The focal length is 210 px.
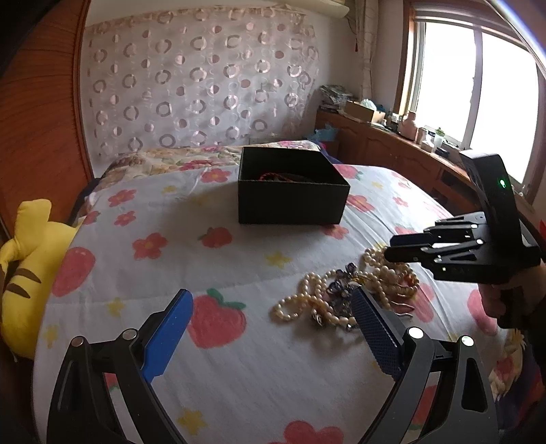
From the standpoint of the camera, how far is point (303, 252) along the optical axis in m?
0.220

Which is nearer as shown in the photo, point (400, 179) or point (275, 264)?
point (275, 264)

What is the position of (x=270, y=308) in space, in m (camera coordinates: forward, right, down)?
(0.165, -0.002, 0.062)

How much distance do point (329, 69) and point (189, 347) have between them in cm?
255.2

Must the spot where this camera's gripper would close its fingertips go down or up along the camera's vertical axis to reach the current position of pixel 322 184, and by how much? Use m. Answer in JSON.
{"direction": "up", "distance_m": 0.087}

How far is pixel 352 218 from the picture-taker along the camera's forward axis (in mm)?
280

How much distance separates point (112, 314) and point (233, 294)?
0.116 meters

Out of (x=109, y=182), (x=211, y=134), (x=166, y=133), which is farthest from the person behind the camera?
(x=211, y=134)

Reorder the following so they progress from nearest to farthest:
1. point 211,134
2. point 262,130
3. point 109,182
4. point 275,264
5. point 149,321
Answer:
point 149,321 < point 275,264 < point 109,182 < point 211,134 < point 262,130

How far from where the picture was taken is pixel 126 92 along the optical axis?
1212 millimetres

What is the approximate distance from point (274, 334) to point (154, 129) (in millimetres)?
2080

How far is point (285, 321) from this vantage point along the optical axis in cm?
15.6

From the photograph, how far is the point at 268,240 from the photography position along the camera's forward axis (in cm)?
22.9

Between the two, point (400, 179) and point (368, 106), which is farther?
point (368, 106)

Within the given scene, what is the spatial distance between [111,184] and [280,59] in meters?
1.837

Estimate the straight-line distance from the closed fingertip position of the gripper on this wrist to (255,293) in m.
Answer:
0.051

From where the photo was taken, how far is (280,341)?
5.60 inches

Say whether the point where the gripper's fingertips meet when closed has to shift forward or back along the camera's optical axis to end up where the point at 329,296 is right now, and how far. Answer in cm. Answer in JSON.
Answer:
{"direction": "forward", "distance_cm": 3.7}

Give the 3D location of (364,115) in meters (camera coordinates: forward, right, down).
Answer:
(1.510, 0.807, -1.025)

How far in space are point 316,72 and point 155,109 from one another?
5.394 feet

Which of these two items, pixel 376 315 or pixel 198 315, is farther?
pixel 198 315

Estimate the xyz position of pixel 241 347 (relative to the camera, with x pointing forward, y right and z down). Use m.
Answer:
(0.136, -0.023, 0.084)

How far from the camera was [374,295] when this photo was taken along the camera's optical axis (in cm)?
16.7

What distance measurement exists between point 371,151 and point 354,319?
1.728 meters

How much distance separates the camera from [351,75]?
174.2 centimetres

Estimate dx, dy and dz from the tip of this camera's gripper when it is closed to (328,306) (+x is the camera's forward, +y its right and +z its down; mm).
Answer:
(27, 45, 25)

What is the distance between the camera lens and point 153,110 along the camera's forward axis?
144.3 cm
